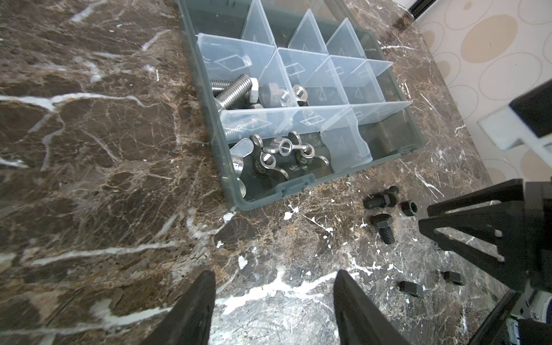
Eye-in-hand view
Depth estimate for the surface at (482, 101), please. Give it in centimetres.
about 54.2 cm

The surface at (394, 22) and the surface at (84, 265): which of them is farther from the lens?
the surface at (394, 22)

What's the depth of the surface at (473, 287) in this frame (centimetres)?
about 32.0 cm

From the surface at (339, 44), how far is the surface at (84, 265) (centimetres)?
about 36.1 cm

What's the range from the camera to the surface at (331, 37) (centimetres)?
about 29.2 cm

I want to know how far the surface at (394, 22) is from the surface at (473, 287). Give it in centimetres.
about 58.6 cm

